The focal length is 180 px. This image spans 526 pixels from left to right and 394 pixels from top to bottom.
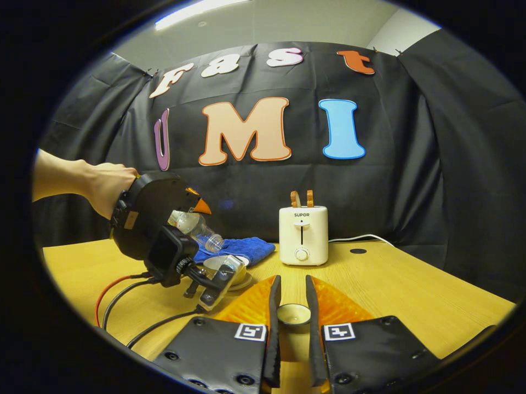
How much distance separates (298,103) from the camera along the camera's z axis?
25.17 inches

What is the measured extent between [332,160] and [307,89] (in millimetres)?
409

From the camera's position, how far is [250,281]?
337 mm

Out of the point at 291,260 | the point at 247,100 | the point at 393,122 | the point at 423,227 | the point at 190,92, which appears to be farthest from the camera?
the point at 190,92

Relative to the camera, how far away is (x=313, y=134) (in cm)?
63.1

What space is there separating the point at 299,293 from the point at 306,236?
173mm

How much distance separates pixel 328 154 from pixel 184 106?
31.03 inches

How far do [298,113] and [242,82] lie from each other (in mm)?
375

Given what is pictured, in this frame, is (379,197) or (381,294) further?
(379,197)

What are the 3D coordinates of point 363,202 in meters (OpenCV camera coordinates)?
(0.381, 0.023, 0.580)

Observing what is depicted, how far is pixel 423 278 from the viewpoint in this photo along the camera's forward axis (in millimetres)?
198

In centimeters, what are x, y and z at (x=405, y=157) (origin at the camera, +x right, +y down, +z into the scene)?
(56.0, -18.9, 50.8)

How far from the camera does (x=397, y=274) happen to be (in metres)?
0.259

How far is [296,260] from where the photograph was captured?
0.419m

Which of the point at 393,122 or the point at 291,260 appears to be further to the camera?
the point at 393,122

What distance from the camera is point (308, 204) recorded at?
50.9cm

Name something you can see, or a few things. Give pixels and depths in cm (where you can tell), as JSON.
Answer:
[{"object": "small round teacup lid", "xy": [293, 313]}, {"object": "wooden table", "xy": [410, 283], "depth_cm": 20.1}, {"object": "cream toaster", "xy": [302, 235], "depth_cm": 41.6}, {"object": "bottle", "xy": [197, 231]}]

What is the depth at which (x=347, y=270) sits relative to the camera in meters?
0.355
